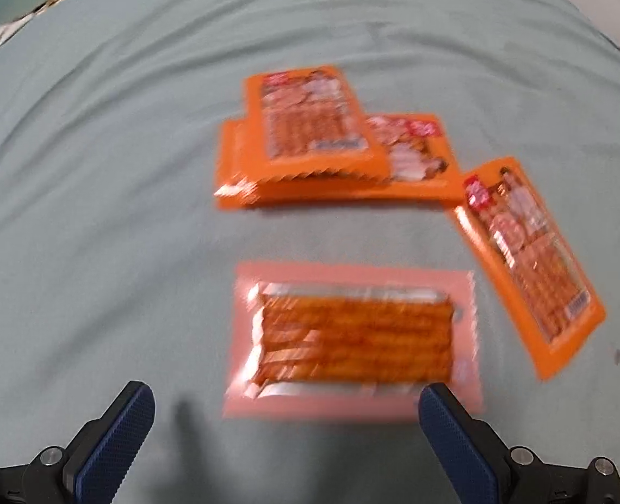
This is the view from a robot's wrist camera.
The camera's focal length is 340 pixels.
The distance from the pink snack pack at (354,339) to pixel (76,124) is 9.8 inches.
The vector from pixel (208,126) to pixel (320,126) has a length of 2.8 inches.
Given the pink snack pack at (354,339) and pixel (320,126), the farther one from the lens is pixel (320,126).
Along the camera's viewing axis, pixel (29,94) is 9.5 inches out.
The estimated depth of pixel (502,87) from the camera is 7.9 inches.
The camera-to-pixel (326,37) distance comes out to 8.8 inches.
